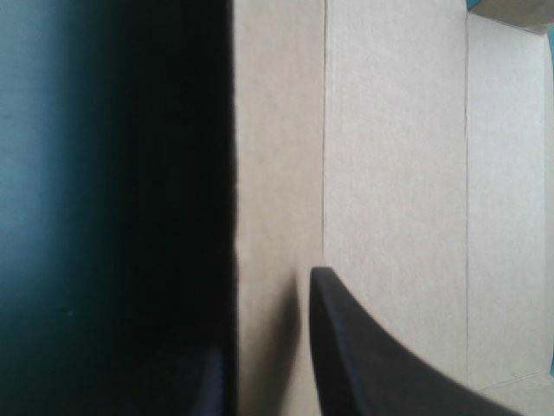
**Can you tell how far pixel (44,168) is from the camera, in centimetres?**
It's roughly 9.1 centimetres from the lens.

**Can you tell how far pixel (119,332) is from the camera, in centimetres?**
It's roughly 10.3 centimetres from the lens.

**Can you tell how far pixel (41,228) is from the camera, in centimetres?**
It's roughly 9.1 centimetres from the lens.

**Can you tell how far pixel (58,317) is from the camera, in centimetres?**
It's roughly 9.3 centimetres from the lens.

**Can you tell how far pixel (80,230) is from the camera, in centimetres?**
It's roughly 9.7 centimetres from the lens.

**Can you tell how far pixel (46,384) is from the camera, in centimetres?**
It's roughly 9.1 centimetres from the lens.

